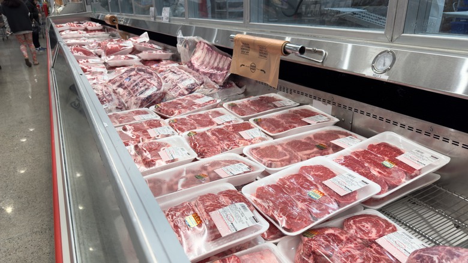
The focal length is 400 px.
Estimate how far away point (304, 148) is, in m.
1.321
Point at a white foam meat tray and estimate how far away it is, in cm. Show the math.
Pixel: (293, 170)
Edge pixels: (243, 193), (377, 185)
Span in the image = √((377 - 243)² + (193 - 185)²) = 134 px
Actual span ≈ 38.0 cm
Distance = focal length × actual span / span in the image = 400 × 38.0 / 134 = 113.4 cm
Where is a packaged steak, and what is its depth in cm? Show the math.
Pixel: (308, 194)
Edge pixels: (252, 202), (377, 184)
Span in the image = √((377 - 252)² + (202 - 184)²) = 126 px
Actual span ≈ 33.5 cm
Distance = focal length × actual span / span in the image = 400 × 33.5 / 126 = 106.3 cm
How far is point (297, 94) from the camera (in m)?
1.649
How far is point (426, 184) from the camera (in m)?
1.106
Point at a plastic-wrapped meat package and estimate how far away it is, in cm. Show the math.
Pixel: (198, 176)
Edge pixels: (150, 188), (247, 164)
Span in the image = √((247 - 150)² + (188 - 164)²) = 100 px
Actual span ≈ 29.4 cm
Distance = focal length × actual span / span in the image = 400 × 29.4 / 100 = 117.6 cm
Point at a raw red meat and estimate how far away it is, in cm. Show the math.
Pixel: (222, 139)
Edge pixels: (190, 145), (267, 137)
Span in the image = √((267 - 190)² + (145 - 137)²) = 77 px
Actual span ≈ 27.0 cm
Distance = focal length × actual span / span in the image = 400 × 27.0 / 77 = 140.3 cm
